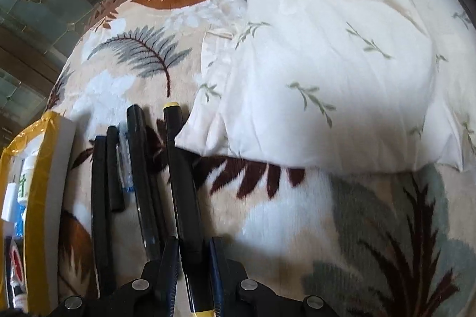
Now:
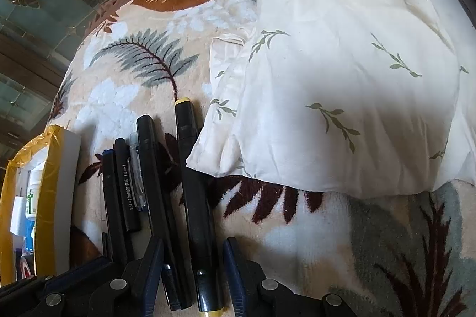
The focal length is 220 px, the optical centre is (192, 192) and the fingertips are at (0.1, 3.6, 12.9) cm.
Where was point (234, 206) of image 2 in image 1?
[219, 183]
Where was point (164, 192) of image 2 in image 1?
[150, 175]
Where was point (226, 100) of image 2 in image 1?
[214, 84]
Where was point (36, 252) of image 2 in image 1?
[25, 233]
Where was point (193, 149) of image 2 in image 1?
[182, 129]
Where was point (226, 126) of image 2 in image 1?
[213, 107]
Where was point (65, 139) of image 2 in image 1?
[61, 125]
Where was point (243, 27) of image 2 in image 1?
[234, 23]
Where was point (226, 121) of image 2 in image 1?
[214, 102]
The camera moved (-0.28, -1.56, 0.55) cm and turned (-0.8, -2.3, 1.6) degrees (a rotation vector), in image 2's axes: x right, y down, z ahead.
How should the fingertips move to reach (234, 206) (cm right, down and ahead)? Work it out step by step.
In image 1: (219, 183)
Lens distortion: small
Corrected for the turn = (219, 183) rotated by (0.8, 2.3, -1.6) degrees = (228, 179)
Disparity in y = 179 − 206 = -27 px
Pixels from centre = 179 − 192 = -13 px
Depth = (focal length × move down − pixels from centre × move ahead) ÷ disparity = (220 × (-1.56) − (-13) × 0.55) ÷ (-27) = (-343.2 − (-7.15)) ÷ (-27) = -336.05 ÷ (-27) = 12.4 cm
Right of the camera = (x − centre x) × depth ÷ focal length = (234 − 192) × 12.4 ÷ 220 = 2.4 cm
Down from the camera = (y − centre y) × depth ÷ focal length = (206 − 192) × 12.4 ÷ 220 = 0.8 cm
From the fingertips = (right, down, depth) − fingertips = (2.4, 0.8, 12.4) − (0.1, 3.6, 12.9) = (2.3, -2.8, -0.5) cm
Between the fingers? no
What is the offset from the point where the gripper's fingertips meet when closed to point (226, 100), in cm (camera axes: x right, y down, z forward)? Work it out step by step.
In image 1: (214, 84)
Lens distortion: too large to triangulate
Estimated depth ≈ 11.3 cm
Right of the camera ≈ 1.9 cm
Down from the camera ≈ -5.1 cm
From the fingertips = (right, down, depth) − fingertips = (1.9, -5.1, 11.3) − (0.1, 3.6, 12.9) = (1.8, -8.7, -1.6) cm
Between the fingers? no
